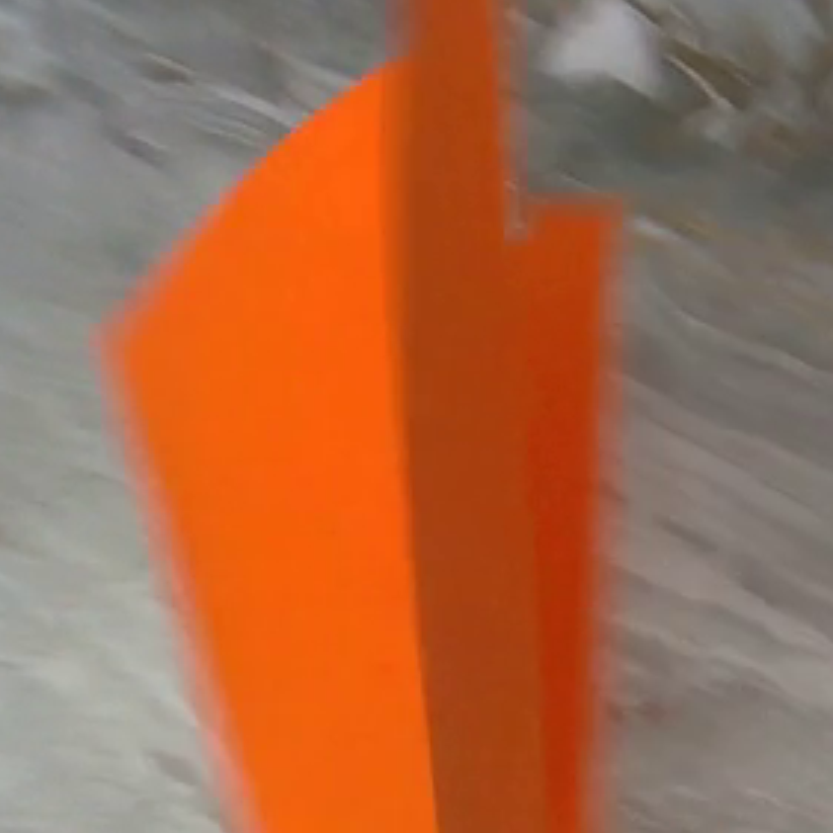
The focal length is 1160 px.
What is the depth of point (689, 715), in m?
0.214
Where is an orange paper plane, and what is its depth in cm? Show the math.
Position in the image: (357, 374)
Edges: (128, 431), (599, 449)
Size in pixels = √((599 − 128)² + (449 − 431)²) = 471 px
Real size ≈ 10.0 cm
Depth = focal length × real size ÷ size in pixels = 1160 × 10.0 ÷ 471 = 24.6 cm
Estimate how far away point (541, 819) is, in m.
0.213
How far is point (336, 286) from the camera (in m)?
0.232
